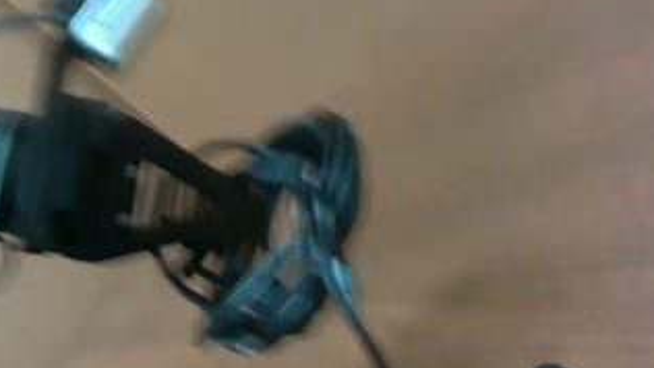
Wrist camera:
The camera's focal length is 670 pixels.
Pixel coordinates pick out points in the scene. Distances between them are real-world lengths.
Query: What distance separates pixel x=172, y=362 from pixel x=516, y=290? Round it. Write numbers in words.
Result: Forty-one centimetres.
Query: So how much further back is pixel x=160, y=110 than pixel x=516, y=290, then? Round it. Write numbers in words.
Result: Sixty-seven centimetres.
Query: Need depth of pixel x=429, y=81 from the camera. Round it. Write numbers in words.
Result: Sixty-five centimetres.
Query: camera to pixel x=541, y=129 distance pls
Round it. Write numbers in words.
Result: Forty-seven centimetres.
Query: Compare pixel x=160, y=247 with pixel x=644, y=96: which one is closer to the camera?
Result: Pixel x=160, y=247.
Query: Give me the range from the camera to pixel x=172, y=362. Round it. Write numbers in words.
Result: Sixty-eight centimetres.
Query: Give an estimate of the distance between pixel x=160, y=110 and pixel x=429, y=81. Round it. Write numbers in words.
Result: Fifty-four centimetres.
